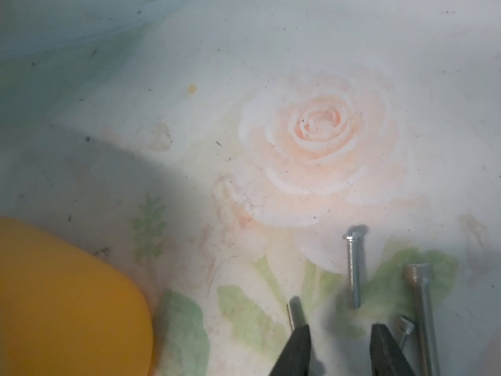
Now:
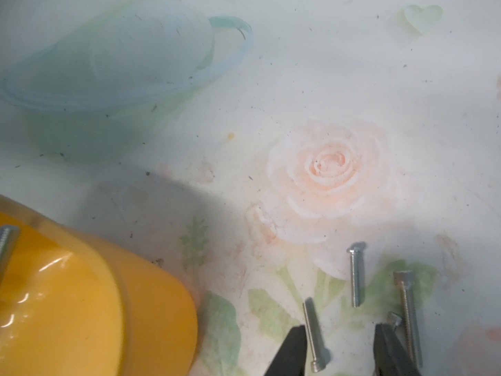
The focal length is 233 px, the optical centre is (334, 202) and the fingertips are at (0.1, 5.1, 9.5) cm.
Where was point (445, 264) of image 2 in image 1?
[469, 253]
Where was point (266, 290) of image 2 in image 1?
[240, 286]
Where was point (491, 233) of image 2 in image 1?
out of view
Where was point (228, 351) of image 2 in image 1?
[194, 363]
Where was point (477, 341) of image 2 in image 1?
out of view
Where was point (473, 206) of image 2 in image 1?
out of view
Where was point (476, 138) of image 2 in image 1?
out of view
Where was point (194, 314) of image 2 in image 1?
[148, 317]
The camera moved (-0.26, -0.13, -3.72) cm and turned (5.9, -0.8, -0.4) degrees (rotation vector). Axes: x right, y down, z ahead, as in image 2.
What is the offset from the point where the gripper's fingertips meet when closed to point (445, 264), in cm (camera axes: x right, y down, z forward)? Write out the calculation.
In image 1: (469, 253)
Lens distortion: small
Without the rotation = (469, 253) rotated by (-5.9, 0.8, 0.4) degrees = (477, 280)
Shift in x = 477 - 445 = 32 px
Pixels from centre = 477 - 334 = 143 px
Depth = (focal length * move right - pixels from centre * move ahead) / shift = (233 * (-0.26) - 143 * (-3.72)) / 32 = (-60.58 - (-531.96)) / 32 = 471.38 / 32 = 14.7 cm
Right of the camera: about 7.0 cm
Down from the camera: about 3.7 cm
Offset = (right, down, depth) - fingertips = (7.0, 3.7, 14.7) - (0.1, 5.1, 9.5) = (6.9, -1.4, 5.2) cm
Would the fingertips close on that exact spot? no
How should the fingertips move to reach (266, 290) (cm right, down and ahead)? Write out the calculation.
In image 1: (240, 286)
Lens distortion: small
Without the rotation = (240, 286) rotated by (-5.9, 0.8, 0.4) degrees = (239, 313)
Shift in x = 239 - 266 = -27 px
Pixels from centre = 239 - 334 = -95 px
Depth = (focal length * move right - pixels from centre * move ahead) / shift = (233 * (-0.26) - (-95) * (-3.72)) / (-27) = (-60.58 - 353.4) / (-27) = -413.98 / (-27) = 15.3 cm
Right of the camera: about -4.5 cm
Down from the camera: about 5.4 cm
Offset = (right, down, depth) - fingertips = (-4.5, 5.4, 15.3) - (0.1, 5.1, 9.5) = (-4.6, 0.3, 5.8) cm
Would the fingertips close on that exact spot? no
